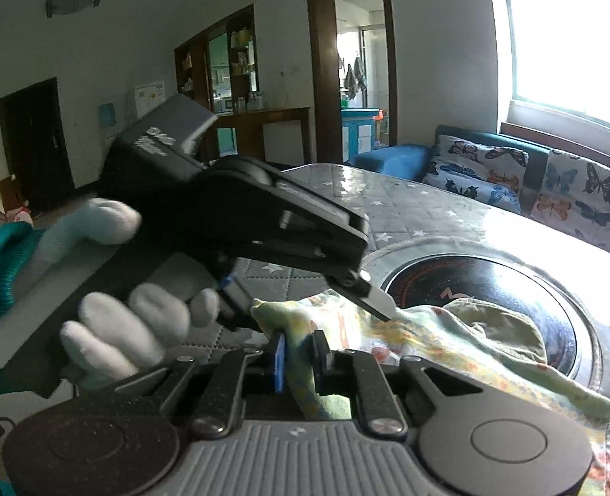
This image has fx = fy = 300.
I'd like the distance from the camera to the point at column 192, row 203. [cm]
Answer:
Its depth is about 13.2 cm.
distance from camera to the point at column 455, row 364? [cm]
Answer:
The point at column 455, row 364 sits about 18.2 cm away.
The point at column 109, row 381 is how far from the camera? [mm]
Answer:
Its depth is about 100 mm.
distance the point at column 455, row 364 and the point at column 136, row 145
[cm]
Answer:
The distance is about 23.7 cm.
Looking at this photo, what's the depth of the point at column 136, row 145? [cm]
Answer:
Maybe 12.5 cm.
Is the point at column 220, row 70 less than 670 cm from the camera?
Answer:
yes
